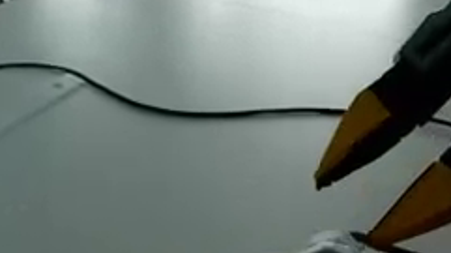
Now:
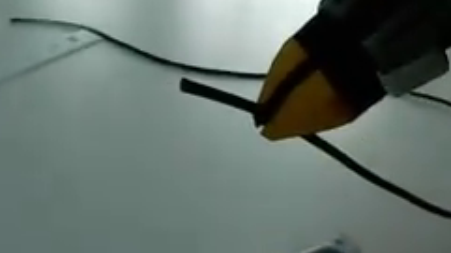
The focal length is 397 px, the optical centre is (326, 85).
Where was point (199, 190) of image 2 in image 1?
[188, 249]
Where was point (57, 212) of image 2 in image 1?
out of view
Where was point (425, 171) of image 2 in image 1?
hidden
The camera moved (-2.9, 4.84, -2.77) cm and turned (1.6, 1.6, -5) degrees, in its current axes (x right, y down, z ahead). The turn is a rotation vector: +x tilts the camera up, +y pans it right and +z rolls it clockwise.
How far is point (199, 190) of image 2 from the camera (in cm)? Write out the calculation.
In image 1: (188, 249)
Lens distortion: too large to triangulate
Depth ≈ 33.5 cm
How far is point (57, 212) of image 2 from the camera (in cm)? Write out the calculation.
In image 1: out of view, so can't triangulate
Depth ≈ 26.1 cm
